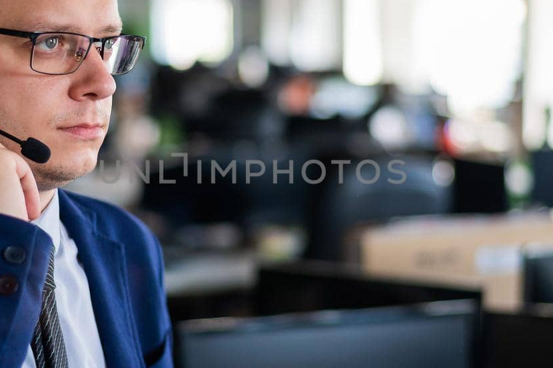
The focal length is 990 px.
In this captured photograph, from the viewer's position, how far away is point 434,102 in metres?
9.20

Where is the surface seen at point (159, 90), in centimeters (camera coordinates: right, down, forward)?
(-117, -93, 981)

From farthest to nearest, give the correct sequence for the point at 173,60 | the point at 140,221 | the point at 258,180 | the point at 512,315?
the point at 173,60, the point at 258,180, the point at 512,315, the point at 140,221

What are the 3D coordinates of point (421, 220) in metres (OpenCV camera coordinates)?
(0.47, 0.12, 3.22)

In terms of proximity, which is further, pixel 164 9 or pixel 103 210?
pixel 164 9

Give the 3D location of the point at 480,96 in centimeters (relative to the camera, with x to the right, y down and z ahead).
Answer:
(295, -127, 1431)

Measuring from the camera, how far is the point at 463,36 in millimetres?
15188

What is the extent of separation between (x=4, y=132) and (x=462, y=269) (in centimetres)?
162

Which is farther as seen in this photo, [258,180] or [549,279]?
[258,180]

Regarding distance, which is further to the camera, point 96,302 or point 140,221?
point 140,221

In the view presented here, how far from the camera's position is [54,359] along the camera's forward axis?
105 centimetres

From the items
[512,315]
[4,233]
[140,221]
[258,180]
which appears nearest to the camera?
[4,233]

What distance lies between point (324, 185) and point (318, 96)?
5.66 meters

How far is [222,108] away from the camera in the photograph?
8.46 metres

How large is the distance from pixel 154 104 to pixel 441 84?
607 centimetres

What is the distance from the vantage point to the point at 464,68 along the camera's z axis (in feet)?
49.8

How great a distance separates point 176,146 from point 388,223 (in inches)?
119

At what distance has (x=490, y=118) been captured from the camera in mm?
10012

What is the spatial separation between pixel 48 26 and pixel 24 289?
304 millimetres

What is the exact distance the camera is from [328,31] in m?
21.2

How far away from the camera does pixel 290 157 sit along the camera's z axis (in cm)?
536

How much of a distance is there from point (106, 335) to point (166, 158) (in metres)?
2.97

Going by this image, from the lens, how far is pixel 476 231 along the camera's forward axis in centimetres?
250
